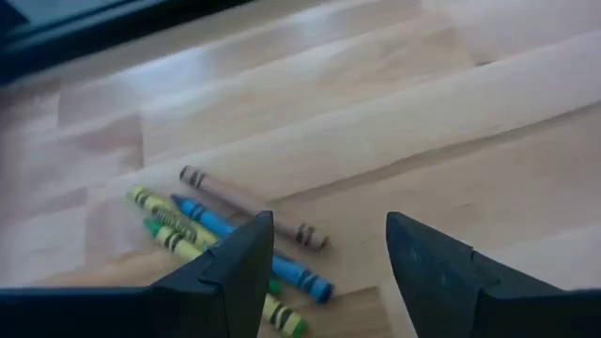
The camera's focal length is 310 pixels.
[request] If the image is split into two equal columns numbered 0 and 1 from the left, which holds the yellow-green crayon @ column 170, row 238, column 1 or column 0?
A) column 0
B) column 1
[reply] A
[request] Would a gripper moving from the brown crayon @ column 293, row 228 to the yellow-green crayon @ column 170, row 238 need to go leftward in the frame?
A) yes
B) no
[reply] A
